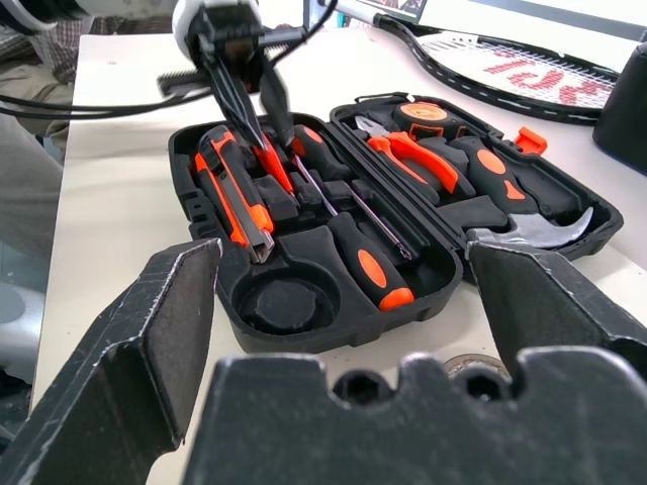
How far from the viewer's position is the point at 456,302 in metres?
0.251

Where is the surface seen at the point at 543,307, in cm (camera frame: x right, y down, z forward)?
(4.0, 1.2, 7.0)

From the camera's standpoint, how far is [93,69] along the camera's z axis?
52.6 cm

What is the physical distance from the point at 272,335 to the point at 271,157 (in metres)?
0.171

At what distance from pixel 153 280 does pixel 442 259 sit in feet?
0.674

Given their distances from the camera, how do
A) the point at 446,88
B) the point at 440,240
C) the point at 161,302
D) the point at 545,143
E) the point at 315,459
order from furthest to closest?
the point at 446,88 → the point at 545,143 → the point at 440,240 → the point at 161,302 → the point at 315,459

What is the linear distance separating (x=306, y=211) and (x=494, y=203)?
0.456 feet

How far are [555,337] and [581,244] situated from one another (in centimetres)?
23.1

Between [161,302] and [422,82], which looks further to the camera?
[422,82]

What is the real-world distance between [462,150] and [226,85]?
20.9 centimetres

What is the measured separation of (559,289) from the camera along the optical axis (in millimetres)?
66

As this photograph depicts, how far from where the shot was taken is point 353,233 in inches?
10.05

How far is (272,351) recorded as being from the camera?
0.186 meters

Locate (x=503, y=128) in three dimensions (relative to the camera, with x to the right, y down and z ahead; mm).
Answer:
(214, -127, 464)

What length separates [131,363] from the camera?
59 millimetres

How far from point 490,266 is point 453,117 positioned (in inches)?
13.22

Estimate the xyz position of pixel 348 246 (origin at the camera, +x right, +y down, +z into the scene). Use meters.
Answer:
(0.018, 0.005, 0.248)

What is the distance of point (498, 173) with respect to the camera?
0.318m

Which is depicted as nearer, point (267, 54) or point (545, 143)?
point (267, 54)

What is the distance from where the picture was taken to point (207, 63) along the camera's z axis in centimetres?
27.0

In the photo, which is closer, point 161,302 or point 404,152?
point 161,302

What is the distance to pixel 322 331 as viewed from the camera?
19.2 centimetres

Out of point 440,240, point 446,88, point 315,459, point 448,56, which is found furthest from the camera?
point 448,56
